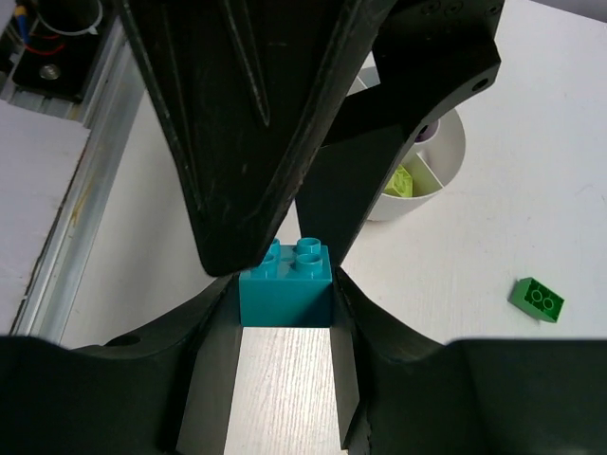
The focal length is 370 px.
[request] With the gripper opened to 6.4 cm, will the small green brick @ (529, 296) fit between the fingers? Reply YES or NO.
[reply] YES.
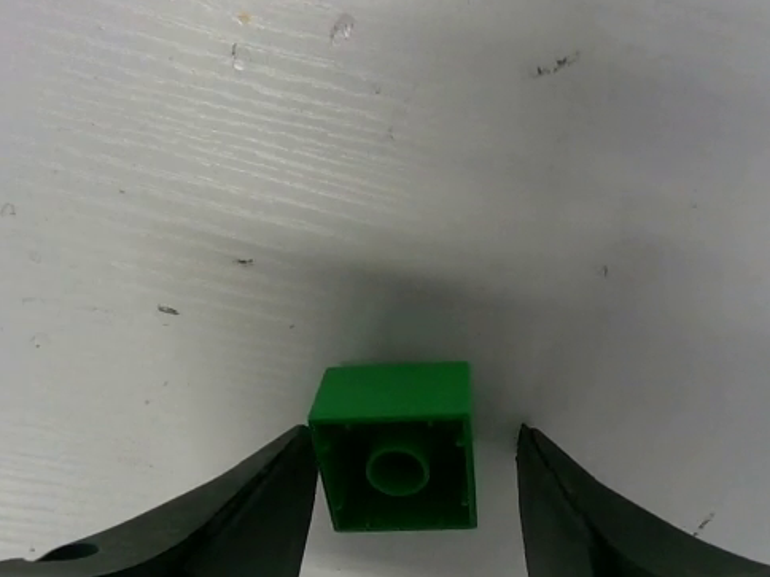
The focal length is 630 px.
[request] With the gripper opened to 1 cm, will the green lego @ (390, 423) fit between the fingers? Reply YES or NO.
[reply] NO.
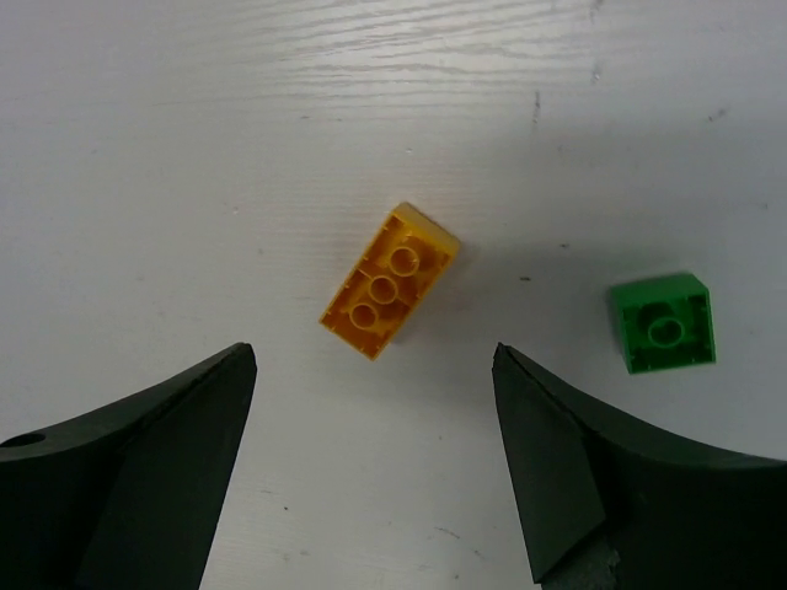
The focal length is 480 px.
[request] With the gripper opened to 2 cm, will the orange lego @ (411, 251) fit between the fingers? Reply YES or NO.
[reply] NO.
